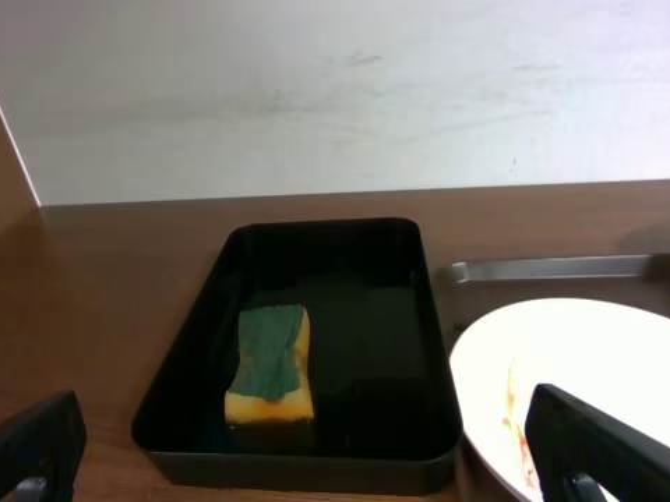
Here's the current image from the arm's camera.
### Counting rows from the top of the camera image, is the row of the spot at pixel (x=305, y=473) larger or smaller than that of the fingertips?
larger

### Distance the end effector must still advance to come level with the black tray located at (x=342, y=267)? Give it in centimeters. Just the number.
33.5

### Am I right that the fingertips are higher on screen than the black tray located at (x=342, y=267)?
no

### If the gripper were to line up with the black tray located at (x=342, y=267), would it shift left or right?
right

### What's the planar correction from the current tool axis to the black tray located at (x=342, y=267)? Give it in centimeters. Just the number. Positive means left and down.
-3.4, 14.4

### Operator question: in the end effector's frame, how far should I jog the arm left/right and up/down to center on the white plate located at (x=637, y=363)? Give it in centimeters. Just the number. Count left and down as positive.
-22.3, 13.0

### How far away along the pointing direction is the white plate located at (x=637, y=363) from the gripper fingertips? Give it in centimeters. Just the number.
17.0

